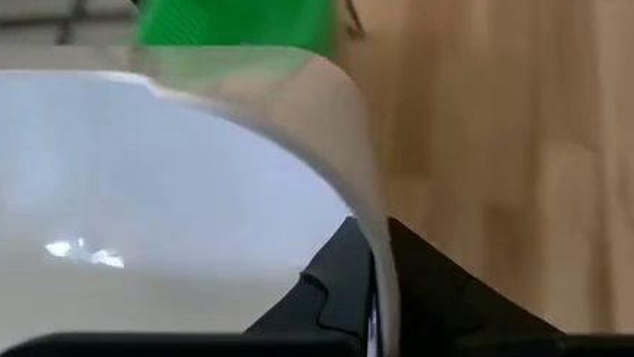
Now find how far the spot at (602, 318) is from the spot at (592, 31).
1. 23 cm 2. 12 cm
1. 23 cm

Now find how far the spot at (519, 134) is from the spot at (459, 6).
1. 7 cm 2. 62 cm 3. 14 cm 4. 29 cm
3. 14 cm

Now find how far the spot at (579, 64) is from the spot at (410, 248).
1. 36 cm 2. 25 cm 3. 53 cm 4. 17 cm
1. 36 cm

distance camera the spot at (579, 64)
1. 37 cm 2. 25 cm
1. 37 cm

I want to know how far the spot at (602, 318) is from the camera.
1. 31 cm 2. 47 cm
1. 31 cm

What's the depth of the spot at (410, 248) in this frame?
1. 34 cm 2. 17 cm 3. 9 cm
3. 9 cm

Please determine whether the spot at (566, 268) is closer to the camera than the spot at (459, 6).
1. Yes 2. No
1. Yes

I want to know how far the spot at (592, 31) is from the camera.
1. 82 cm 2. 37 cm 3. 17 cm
2. 37 cm

